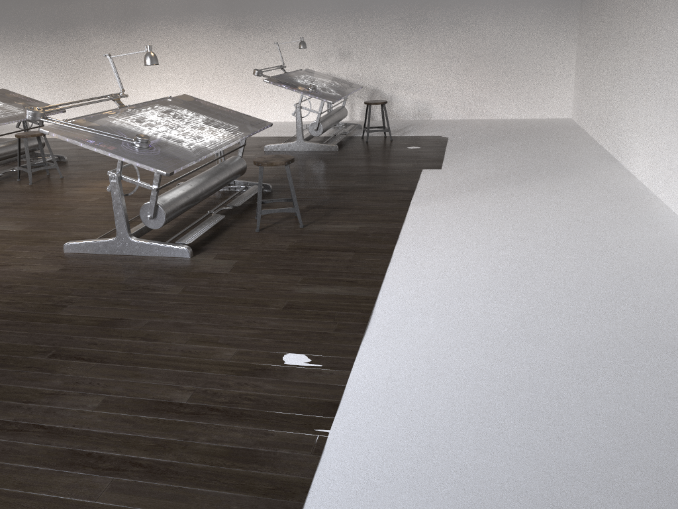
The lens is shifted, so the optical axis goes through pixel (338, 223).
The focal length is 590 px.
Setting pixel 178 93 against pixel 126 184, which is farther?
pixel 178 93

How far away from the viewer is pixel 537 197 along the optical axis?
16.5ft

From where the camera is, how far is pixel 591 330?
281 centimetres

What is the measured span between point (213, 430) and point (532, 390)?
4.18 feet

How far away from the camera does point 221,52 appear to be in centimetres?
1002

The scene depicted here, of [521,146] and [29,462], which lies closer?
[29,462]

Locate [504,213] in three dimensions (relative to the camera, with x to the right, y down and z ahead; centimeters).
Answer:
(131, -8, 463)

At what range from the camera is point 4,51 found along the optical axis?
10872 millimetres

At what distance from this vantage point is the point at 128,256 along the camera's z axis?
13.3 feet

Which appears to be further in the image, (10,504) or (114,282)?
(114,282)

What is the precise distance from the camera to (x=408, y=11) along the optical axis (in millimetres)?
9177

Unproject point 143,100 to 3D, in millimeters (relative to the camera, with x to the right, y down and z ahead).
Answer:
(-3533, -2227, 10589)

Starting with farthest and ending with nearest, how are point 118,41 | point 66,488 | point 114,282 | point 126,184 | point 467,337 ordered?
point 118,41
point 126,184
point 114,282
point 467,337
point 66,488

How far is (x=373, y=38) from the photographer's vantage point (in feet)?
30.9

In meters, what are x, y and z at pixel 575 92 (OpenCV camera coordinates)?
(3.58, -1.99, 8.90)

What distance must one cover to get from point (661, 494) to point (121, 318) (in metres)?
2.56

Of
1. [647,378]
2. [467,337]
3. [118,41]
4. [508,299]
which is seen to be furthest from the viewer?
[118,41]

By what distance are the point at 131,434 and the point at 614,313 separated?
233 centimetres

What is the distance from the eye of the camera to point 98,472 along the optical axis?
2.02 meters

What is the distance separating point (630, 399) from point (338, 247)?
2162 mm

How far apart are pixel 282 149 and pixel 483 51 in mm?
3794

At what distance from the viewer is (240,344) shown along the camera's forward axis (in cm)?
283

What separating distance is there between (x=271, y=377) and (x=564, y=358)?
1291mm
